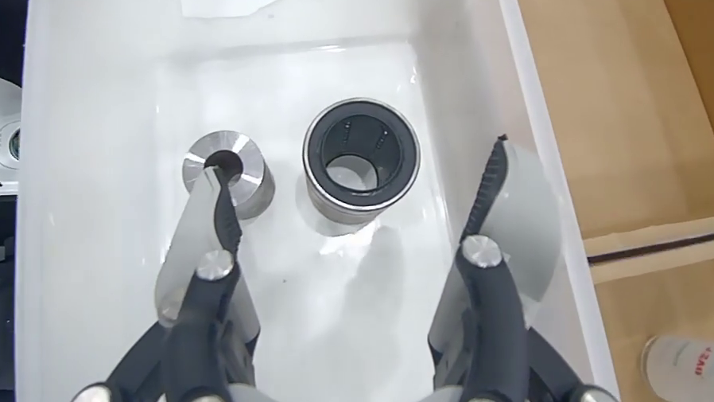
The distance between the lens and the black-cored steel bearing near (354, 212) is 0.170 m.
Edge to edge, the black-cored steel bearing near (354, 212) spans 0.053 m.
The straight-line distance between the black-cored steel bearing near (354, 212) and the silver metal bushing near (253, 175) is 0.050 m.
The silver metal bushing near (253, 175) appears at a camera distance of 0.177 m.
